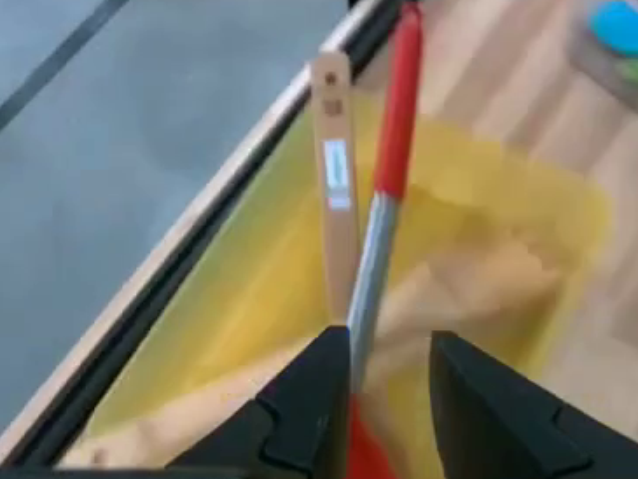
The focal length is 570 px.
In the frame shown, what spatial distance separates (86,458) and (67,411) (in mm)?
87

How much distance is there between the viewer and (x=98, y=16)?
193.7cm

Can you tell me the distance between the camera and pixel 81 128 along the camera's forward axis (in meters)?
1.733

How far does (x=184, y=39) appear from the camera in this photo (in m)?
1.824

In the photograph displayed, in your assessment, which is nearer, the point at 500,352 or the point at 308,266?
the point at 500,352

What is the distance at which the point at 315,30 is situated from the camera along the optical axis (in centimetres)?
174.8

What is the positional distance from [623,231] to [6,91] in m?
1.976

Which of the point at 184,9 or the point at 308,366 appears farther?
the point at 184,9

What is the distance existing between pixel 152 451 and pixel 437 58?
0.331 meters

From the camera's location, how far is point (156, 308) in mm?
359

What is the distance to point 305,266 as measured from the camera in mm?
359

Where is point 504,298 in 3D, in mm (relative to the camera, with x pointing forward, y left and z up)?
(305, -101, -32)

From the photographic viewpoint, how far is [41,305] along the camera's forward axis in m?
1.478

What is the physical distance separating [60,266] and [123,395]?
1.353 metres

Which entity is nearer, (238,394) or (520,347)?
(238,394)

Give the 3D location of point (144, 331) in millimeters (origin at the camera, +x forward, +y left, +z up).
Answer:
(355, 109, -58)

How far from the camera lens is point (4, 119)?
180.6 centimetres

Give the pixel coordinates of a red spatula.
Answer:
[397,104]
